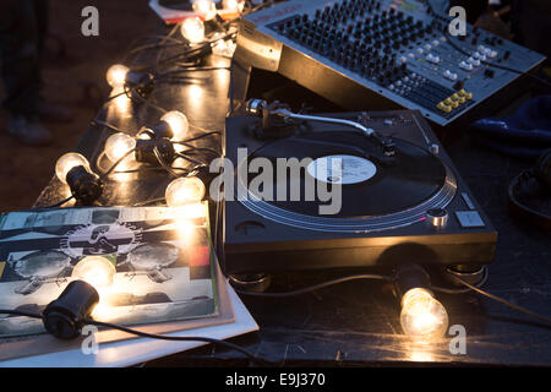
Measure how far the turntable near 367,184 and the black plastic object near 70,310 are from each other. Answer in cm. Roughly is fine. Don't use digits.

forty-eight centimetres

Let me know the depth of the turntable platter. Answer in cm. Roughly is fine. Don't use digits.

one hundred twenty-eight centimetres

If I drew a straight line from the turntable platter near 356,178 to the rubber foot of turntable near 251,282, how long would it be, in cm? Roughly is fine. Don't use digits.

twenty-three centimetres

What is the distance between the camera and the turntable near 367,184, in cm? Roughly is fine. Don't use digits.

one hundred twenty-seven centimetres

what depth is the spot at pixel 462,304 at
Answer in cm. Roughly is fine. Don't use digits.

one hundred twenty-two centimetres

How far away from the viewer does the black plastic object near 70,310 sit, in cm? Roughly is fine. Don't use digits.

one hundred thirteen centimetres

